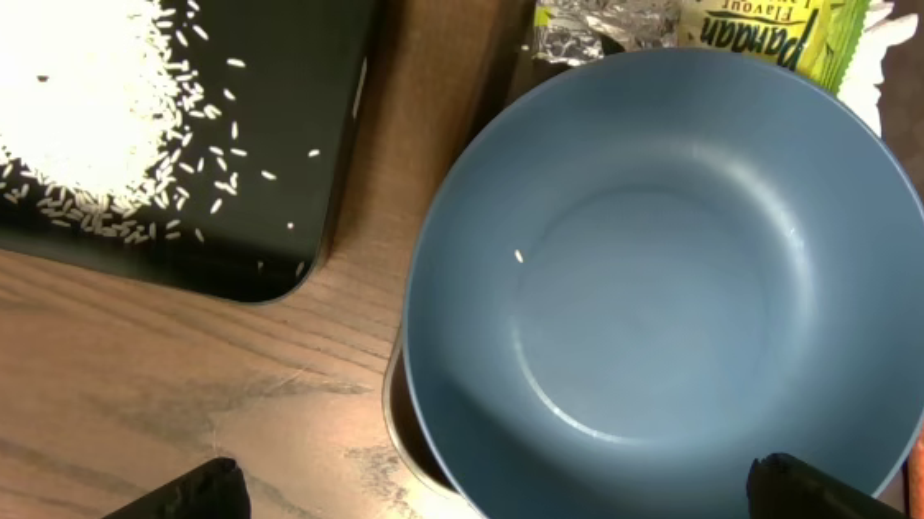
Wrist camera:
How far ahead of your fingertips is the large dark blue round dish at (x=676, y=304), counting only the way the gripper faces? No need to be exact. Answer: Something like 6 in.
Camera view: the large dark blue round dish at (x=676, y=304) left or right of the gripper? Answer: I'm going with right.
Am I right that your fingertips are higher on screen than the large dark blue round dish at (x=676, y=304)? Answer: No.
